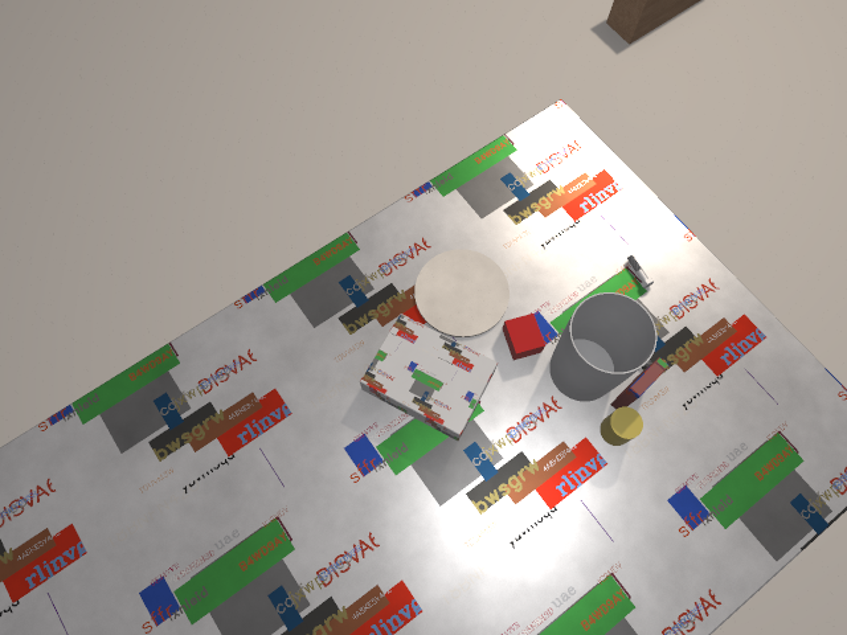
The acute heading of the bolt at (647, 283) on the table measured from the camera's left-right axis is 64°.
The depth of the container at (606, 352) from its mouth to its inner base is 11.6 cm.
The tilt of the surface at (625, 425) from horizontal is 0°.
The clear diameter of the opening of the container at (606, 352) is 7.5 cm.
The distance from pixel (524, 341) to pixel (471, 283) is 9.3 cm.
